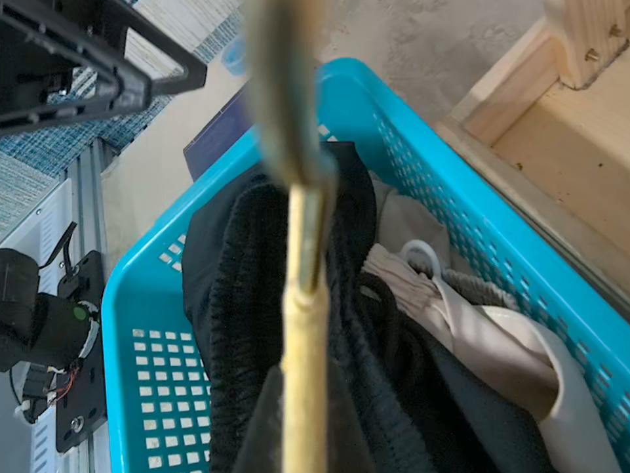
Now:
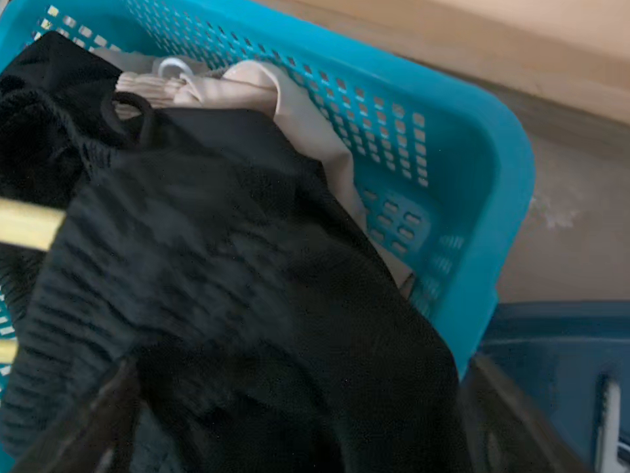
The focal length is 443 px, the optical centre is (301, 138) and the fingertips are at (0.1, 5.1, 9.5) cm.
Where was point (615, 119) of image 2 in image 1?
out of view
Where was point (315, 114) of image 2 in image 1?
[596, 425]
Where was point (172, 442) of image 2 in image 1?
out of view
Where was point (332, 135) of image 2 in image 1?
[606, 453]
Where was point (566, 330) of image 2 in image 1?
out of view
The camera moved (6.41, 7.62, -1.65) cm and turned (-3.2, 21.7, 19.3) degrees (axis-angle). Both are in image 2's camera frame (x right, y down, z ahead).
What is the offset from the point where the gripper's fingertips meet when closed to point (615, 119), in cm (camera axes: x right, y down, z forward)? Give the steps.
Match in image 1: out of view, so can't triangulate
Estimated depth ~ 20.6 cm
Right of the camera = (x - centre x) * depth / focal length = (615 - 301) * 20.6 / 443 = 14.6 cm
Down from the camera = (y - centre y) * depth / focal length = (119 - 138) * 20.6 / 443 = -0.9 cm
From the fingertips = (right, down, depth) - fingertips = (14.6, -0.9, 20.6) - (0.1, 5.1, 9.5) = (14.5, -6.0, 11.1) cm
Between the fingers? no
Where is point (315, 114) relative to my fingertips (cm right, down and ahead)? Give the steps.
Match in image 1: (596, 425)
Lens distortion: small, but non-square pixels can throw off triangulation
Estimated depth ~ 24.4 cm
Right of the camera = (x - centre x) * depth / focal length = (315 - 301) * 24.4 / 443 = 0.8 cm
Down from the camera = (y - centre y) * depth / focal length = (114 - 138) * 24.4 / 443 = -1.3 cm
From the fingertips = (right, down, depth) - fingertips = (0.8, -1.3, 24.4) - (0.1, 5.1, 9.5) = (0.7, -6.4, 14.9) cm
Between the fingers? no
